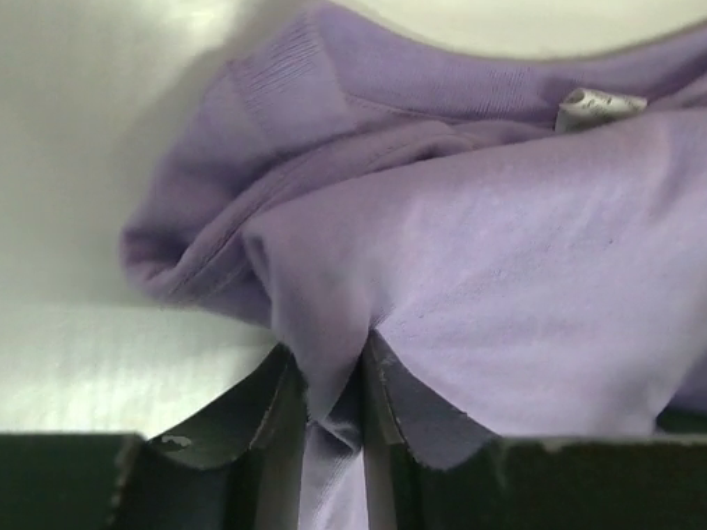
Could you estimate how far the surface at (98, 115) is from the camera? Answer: 104 millimetres
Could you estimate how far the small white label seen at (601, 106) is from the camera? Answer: 154 millimetres
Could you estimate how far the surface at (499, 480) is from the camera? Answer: 33 millimetres
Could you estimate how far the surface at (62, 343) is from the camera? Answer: 123 millimetres
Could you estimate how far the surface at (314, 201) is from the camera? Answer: 124 millimetres
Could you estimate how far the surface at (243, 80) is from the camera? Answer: 110 millimetres
